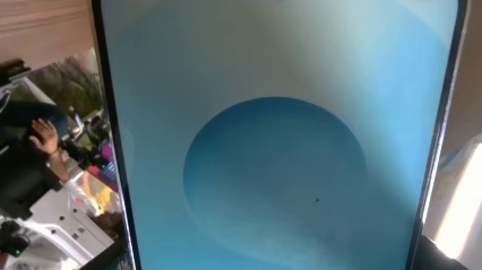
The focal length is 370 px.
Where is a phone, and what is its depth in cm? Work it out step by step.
Pixel: (277, 57)
Opposite edges: (113, 142), (440, 142)
Size in the image = 440 - 113 = 327 px
Real size ≈ 7.1 cm
Depth = focal length × real size / size in the image = 370 × 7.1 / 327 = 8.0 cm
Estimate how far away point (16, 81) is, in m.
0.539
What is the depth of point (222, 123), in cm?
7.9
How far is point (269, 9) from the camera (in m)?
0.071
